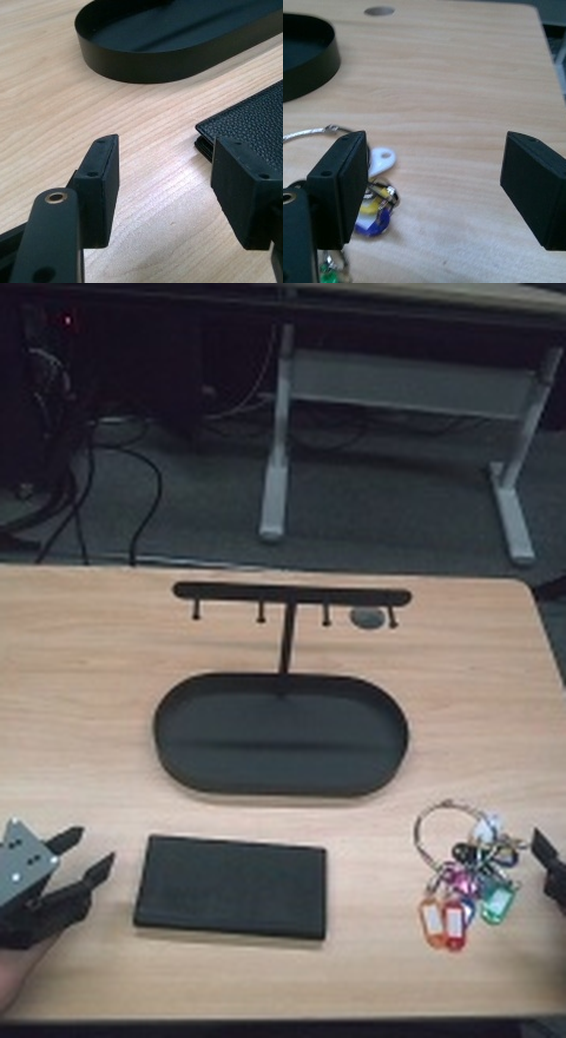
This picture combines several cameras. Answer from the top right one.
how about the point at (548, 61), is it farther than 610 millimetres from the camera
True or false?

false

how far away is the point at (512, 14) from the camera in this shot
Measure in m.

0.410 metres

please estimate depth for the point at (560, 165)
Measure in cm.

7.7 centimetres

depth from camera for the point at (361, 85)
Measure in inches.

10.0 inches

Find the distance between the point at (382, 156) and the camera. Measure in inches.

7.1 inches

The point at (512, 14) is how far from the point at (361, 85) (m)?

0.294 metres

